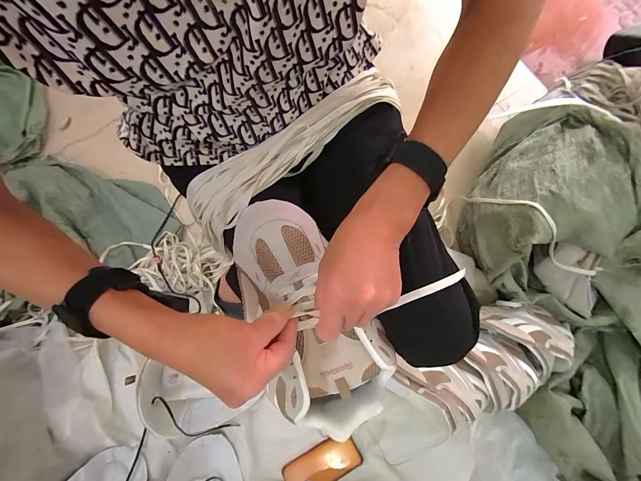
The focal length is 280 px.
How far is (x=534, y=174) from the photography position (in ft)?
1.698

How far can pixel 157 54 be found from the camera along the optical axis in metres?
0.216

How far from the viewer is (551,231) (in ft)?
1.558

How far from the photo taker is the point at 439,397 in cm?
46.7

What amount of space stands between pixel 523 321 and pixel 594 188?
26.5 centimetres

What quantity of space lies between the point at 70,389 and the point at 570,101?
1288 mm

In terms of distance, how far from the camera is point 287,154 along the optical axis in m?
0.339

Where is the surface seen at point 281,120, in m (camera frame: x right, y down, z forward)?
(-0.047, -0.145, 0.333)

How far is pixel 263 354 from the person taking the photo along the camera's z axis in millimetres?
212

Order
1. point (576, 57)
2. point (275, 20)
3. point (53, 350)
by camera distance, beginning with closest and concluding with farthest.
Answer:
point (275, 20)
point (53, 350)
point (576, 57)

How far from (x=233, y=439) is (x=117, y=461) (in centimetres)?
24.4

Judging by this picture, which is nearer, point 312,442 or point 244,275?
point 244,275

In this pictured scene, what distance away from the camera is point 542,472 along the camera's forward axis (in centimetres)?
55.3

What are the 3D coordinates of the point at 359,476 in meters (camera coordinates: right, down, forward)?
(0.081, 0.501, 0.588)

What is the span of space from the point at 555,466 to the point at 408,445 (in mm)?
275

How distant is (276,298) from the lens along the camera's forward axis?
0.309 meters

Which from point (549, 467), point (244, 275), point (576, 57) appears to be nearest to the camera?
point (244, 275)

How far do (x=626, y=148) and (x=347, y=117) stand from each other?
554mm

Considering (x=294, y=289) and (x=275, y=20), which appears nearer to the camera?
(x=275, y=20)

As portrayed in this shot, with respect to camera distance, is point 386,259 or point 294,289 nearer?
point 386,259

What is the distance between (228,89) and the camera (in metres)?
0.269

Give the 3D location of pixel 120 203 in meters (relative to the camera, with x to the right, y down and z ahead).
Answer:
(-0.491, -0.090, 0.677)

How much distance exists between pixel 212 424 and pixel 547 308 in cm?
72.1
